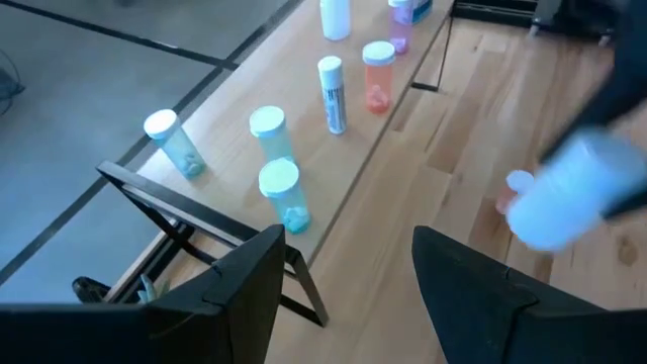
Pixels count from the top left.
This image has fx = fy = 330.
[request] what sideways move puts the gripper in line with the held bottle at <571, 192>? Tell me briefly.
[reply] Just about 8.4 cm right.
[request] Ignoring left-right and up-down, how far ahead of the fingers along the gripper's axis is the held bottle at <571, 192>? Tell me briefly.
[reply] Approximately 2.0 cm.
